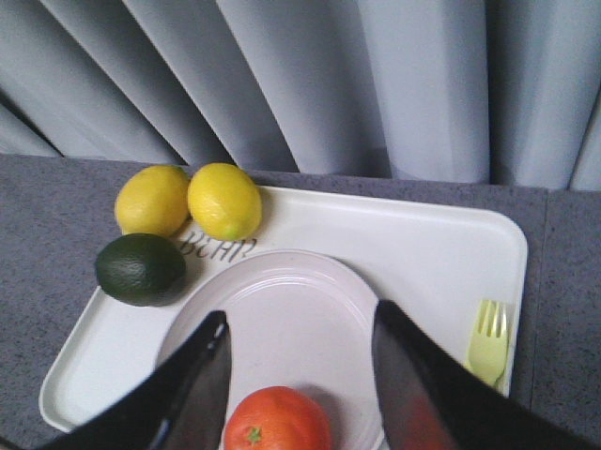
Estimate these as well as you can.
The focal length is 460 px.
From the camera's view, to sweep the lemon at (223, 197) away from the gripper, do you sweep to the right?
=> no
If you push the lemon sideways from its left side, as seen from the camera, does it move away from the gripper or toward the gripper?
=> toward the gripper
